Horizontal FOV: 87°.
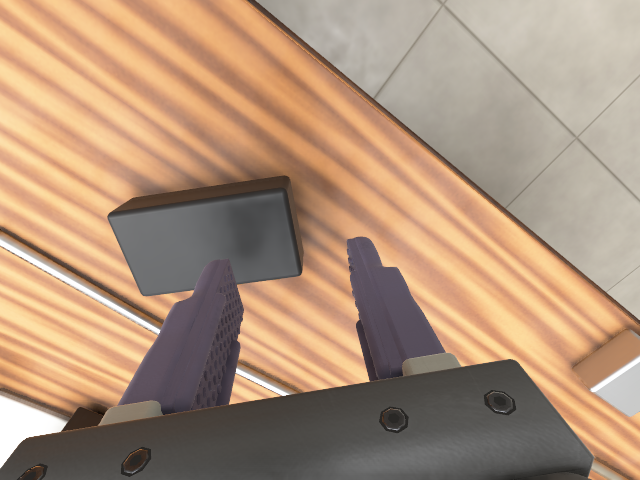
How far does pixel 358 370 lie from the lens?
0.815 ft

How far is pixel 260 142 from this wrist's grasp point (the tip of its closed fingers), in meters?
0.074

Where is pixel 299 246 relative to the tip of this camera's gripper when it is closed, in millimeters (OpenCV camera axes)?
(1, -12, 31)

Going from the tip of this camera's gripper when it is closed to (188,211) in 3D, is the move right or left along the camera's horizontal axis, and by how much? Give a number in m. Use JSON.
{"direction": "left", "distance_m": 0.052}

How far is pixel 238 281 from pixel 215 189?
0.163 ft

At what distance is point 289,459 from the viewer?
0.053 metres

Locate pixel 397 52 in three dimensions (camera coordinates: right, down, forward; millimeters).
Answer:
(185, -448, 812)

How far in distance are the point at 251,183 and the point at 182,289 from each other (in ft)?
0.224

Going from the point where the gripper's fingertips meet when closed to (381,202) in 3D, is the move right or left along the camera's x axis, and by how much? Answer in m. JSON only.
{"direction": "right", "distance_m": 0.047}

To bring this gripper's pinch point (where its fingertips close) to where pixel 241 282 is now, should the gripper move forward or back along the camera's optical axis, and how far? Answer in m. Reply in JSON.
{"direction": "forward", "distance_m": 0.030}

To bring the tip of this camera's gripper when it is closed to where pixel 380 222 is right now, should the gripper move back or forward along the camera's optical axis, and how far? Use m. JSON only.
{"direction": "forward", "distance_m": 0.046}

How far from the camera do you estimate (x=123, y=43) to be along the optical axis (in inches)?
6.22

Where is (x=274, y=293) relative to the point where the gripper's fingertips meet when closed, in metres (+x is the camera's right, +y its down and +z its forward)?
(-0.017, 0.018, 0.066)

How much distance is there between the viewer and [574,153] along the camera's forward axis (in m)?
0.922

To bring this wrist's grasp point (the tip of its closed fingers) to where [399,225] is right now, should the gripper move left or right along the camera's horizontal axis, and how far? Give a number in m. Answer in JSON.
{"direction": "right", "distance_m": 0.059}

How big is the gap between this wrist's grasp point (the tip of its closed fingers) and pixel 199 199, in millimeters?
60

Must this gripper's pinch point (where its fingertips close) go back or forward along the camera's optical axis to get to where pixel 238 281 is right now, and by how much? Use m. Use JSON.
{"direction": "forward", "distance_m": 0.029}

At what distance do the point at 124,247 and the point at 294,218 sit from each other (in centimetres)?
8.7

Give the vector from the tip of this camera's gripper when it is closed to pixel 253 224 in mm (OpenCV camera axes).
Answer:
(-21, -24, 15)

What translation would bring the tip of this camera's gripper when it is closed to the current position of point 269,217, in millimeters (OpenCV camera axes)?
(-13, -27, 14)
